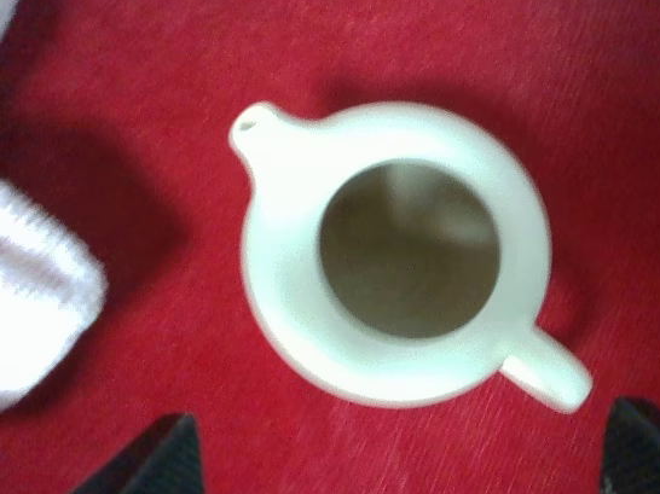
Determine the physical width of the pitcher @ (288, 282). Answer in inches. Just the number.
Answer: 3.2
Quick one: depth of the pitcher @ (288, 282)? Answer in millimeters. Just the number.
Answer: 183
